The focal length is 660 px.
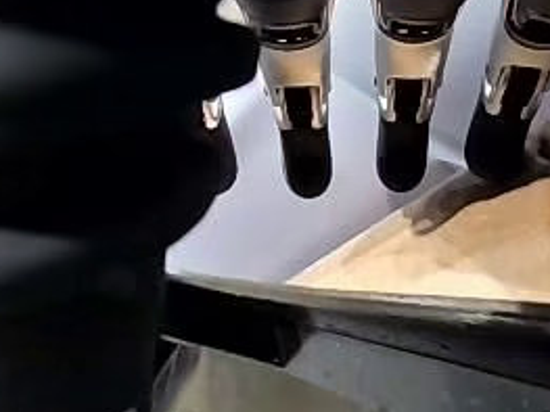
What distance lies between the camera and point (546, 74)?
0.140 metres

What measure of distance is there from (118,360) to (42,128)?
27mm

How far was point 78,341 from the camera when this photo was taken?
68mm

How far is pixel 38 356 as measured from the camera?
2.65 inches

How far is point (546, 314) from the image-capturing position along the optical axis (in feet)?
0.213

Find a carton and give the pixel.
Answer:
[509,237]

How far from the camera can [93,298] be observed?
66 millimetres

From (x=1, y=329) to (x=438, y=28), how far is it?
0.340ft

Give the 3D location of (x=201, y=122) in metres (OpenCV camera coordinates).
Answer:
(-0.007, -0.008, 0.070)

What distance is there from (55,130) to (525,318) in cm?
4.7

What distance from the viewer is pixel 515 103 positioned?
0.490 ft

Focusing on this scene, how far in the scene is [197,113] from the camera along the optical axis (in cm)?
6.8

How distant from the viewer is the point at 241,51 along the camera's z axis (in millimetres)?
69

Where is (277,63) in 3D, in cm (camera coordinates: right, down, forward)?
(0.1, -2.9, 14.5)
